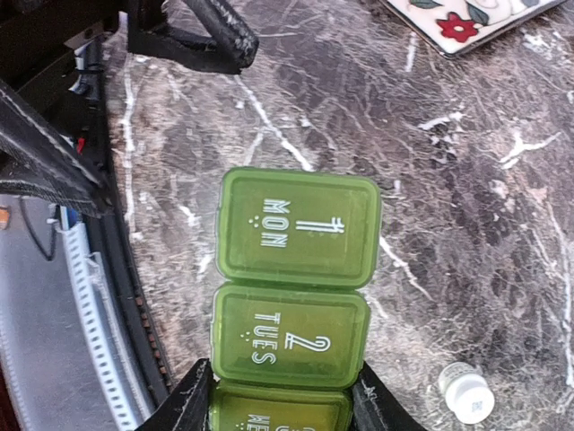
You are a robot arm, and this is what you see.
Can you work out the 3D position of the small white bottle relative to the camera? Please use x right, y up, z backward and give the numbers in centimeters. (11.2, -10.6, -13.7)
